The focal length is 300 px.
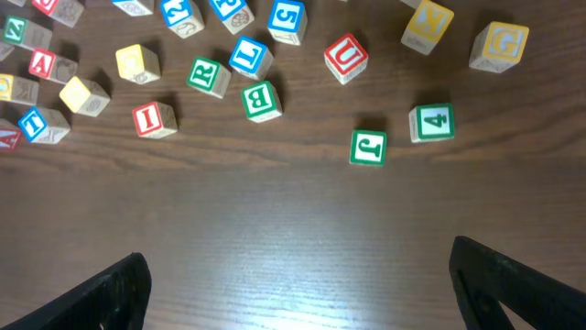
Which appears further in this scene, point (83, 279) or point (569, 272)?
point (83, 279)

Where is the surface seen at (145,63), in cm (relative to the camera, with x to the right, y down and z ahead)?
(-15.3, -10.5, 31.2)

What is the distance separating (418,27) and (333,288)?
25.8 centimetres

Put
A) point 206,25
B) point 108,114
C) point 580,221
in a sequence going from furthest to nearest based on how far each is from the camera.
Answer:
1. point 108,114
2. point 206,25
3. point 580,221

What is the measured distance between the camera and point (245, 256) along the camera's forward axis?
317 millimetres

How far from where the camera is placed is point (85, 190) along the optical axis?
35.5cm

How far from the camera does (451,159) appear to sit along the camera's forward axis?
28.1cm

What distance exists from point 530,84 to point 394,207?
16.7 cm

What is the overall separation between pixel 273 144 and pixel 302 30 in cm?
11.8

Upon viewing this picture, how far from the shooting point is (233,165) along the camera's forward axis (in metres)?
0.32

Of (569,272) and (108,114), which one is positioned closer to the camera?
(569,272)

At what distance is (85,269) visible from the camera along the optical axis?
0.35 m

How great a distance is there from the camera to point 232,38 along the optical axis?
1.058 ft

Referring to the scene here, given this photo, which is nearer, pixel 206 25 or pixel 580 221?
pixel 580 221

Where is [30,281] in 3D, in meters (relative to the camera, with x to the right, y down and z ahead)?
(-0.325, 0.148, 0.369)

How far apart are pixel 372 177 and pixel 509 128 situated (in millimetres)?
132

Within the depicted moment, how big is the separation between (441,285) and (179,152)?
30.2 cm

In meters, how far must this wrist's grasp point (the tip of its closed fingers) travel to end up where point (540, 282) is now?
0.06

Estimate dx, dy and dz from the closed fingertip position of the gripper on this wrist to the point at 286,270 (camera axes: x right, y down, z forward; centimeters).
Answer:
(-0.4, 7.7, 21.5)

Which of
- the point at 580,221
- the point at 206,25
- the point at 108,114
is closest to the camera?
the point at 580,221

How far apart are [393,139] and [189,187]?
0.22 m

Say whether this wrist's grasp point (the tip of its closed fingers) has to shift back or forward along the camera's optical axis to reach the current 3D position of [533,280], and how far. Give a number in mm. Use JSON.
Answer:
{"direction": "back", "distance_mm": 30}

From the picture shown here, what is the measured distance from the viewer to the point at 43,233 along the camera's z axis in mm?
366

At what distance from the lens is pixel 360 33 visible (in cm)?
29.8

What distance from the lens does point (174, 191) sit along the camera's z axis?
334 millimetres

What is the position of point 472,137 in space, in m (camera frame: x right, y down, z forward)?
(0.171, -0.025, 0.278)

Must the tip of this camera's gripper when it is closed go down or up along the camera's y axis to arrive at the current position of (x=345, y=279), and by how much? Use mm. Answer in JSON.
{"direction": "down", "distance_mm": 81}
